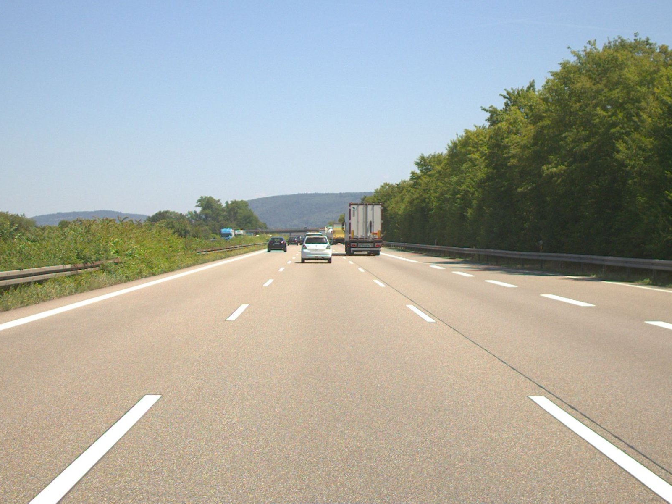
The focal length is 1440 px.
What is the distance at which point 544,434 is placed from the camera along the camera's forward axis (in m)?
11.1

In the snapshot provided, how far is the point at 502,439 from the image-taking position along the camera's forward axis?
10.8 m

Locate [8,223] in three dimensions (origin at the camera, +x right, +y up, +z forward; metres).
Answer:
(-8.67, 0.75, 38.07)

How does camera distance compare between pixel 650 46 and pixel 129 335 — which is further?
pixel 650 46

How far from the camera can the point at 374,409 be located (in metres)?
12.6

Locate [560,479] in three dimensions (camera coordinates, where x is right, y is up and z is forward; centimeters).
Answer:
(142, -143, 911)

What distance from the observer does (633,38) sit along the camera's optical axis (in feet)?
202

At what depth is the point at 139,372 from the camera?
15.8 m

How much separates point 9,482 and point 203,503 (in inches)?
54.5

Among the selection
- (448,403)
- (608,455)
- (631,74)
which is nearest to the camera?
(608,455)

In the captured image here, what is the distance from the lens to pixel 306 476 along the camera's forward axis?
9.10 m

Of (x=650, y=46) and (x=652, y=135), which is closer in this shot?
(x=652, y=135)

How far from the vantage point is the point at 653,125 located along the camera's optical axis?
167 feet

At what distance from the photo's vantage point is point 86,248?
3992 cm

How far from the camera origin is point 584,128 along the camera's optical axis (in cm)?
6286

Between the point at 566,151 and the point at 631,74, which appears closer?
the point at 631,74

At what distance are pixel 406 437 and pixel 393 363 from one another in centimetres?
646

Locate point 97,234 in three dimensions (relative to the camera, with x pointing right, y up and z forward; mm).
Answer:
(-7486, 527, 45067)

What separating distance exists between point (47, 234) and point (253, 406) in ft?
98.5

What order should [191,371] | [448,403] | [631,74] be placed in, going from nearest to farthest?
[448,403] → [191,371] → [631,74]

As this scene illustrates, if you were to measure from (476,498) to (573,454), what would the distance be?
1923mm

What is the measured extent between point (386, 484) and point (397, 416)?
336 centimetres

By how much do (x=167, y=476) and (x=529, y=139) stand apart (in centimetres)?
6674
